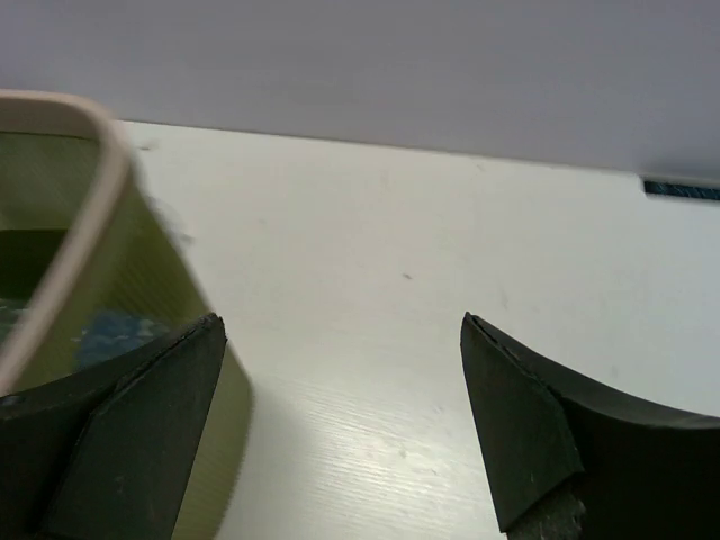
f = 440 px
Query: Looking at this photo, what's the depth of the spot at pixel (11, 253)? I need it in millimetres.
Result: 348 millimetres
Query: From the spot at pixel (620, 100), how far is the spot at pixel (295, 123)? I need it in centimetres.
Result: 42.4 centimetres
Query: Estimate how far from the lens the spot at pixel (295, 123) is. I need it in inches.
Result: 25.6 inches
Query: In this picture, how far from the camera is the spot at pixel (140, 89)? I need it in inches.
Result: 26.4 inches
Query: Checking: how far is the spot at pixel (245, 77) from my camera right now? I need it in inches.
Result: 23.8 inches
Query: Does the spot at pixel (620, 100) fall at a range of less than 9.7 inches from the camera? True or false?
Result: False
